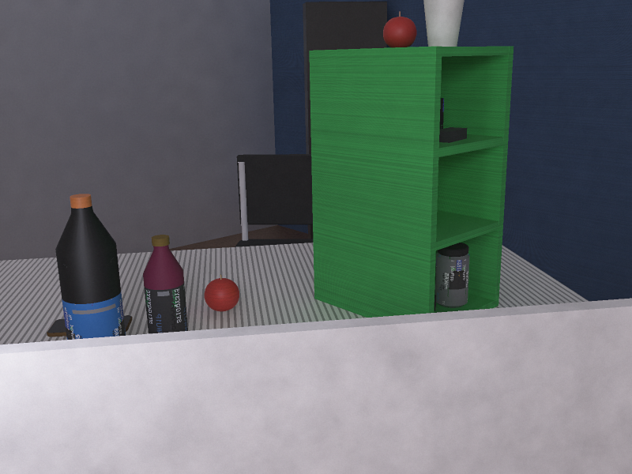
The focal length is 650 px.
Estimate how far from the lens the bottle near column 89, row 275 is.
0.97 meters.

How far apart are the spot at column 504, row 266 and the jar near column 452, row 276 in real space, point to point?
0.38 meters.

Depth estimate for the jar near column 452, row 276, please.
1.28 meters.

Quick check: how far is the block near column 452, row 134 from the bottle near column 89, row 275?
0.67 meters.

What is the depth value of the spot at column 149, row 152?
4.31 meters.

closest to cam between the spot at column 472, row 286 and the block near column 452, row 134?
The block near column 452, row 134.

